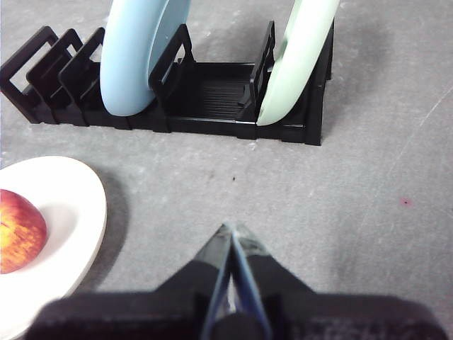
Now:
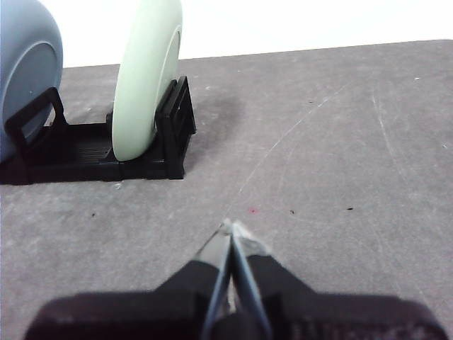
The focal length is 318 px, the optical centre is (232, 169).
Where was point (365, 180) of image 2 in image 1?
out of view
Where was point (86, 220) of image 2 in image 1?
[228, 184]
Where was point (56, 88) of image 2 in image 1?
[185, 24]
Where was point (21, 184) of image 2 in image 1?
[162, 132]
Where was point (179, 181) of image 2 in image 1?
[316, 149]
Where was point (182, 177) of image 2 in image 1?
[319, 143]
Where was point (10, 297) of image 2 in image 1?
[176, 257]
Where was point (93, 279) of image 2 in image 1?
hidden
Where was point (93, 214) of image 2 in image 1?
[234, 179]
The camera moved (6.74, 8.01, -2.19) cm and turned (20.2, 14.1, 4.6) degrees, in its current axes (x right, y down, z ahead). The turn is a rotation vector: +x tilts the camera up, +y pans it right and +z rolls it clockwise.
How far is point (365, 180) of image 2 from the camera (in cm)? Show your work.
Match in image 1: out of view, so can't triangulate
Depth by eye ≈ 32.5 cm
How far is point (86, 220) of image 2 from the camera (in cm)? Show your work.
Match in image 1: (228, 184)
Lens distortion: small
With the camera's turn undone = (228, 184) rotated by (-20.2, -14.1, -4.6) degrees = (150, 310)
Shift in y = 310 - 220 = 90 px
Pixels from centre = 310 - 169 = 141 px
Depth = (focal length · move down - pixels from centre · move ahead) / shift = (318 · 8.01 - 141 · (-2.19)) / 90 = (2547.18 - (-308.79)) / 90 = 2855.97 / 90 = 31.7 cm
